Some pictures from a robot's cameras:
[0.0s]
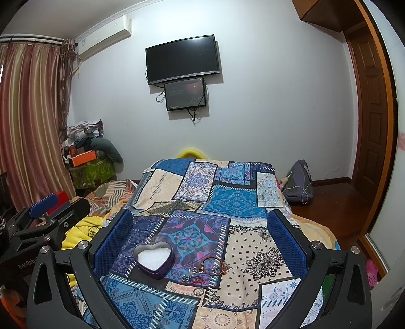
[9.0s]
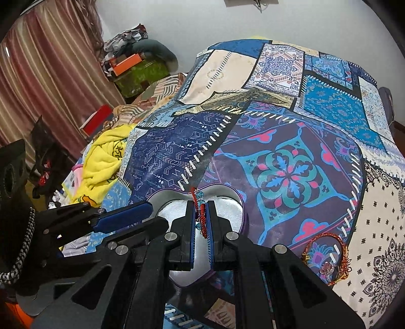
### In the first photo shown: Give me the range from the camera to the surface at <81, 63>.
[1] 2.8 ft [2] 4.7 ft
2

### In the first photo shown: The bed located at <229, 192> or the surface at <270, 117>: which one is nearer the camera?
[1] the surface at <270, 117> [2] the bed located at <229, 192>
2

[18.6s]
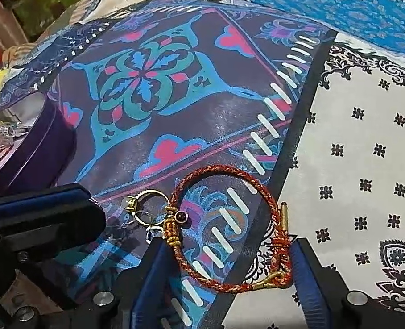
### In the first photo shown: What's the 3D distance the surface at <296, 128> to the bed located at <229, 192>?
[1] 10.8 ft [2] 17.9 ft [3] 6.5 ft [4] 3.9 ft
4

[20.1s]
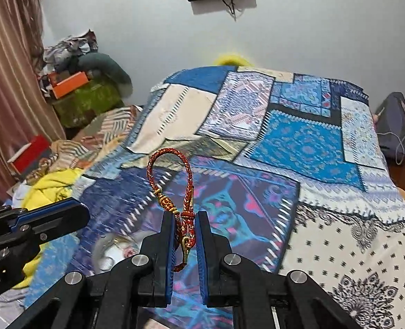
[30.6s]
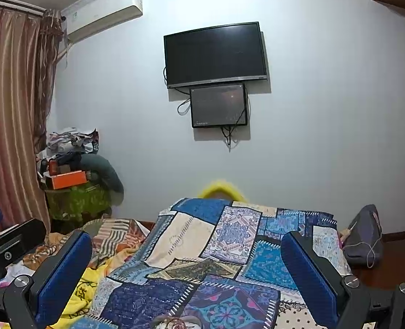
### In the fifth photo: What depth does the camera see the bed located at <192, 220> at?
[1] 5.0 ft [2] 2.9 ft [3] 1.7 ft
2

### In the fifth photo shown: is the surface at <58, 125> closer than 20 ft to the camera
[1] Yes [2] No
1

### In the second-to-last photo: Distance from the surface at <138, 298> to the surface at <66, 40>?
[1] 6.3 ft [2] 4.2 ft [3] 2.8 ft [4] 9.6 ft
1

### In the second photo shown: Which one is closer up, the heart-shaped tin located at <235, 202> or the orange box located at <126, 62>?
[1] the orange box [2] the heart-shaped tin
2

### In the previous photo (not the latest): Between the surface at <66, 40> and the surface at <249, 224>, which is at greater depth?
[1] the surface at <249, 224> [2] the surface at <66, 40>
2

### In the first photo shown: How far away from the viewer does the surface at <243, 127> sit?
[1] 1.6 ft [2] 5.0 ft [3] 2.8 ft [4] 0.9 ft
2

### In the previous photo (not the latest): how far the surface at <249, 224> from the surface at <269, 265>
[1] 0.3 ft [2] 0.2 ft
2

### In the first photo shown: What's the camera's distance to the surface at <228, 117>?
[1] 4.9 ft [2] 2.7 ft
1

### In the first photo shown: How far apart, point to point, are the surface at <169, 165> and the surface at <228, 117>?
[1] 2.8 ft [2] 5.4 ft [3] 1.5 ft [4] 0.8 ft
1

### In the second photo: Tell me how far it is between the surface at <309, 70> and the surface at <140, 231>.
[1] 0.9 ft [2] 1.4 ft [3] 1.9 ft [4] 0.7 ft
3

